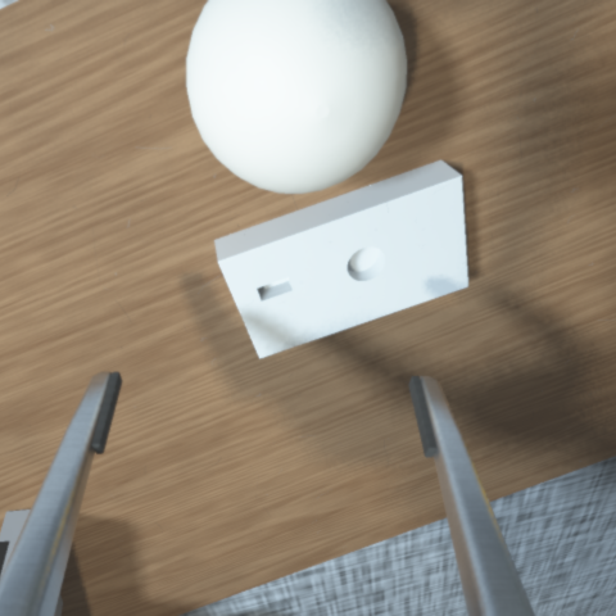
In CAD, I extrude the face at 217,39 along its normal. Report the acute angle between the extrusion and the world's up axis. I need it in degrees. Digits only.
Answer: 62
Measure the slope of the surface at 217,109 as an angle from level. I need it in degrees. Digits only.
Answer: 50
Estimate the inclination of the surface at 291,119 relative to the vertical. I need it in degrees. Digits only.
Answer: 79
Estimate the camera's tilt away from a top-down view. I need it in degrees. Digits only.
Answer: 38
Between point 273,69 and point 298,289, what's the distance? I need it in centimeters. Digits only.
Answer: 9
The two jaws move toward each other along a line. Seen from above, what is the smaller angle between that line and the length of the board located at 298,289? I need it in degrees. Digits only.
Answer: 18
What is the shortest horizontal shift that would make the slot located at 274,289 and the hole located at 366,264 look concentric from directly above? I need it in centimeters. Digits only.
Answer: 3
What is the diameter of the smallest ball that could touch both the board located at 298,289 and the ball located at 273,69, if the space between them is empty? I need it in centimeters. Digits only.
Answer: 2
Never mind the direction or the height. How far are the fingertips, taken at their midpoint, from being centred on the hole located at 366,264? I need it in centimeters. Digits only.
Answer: 5
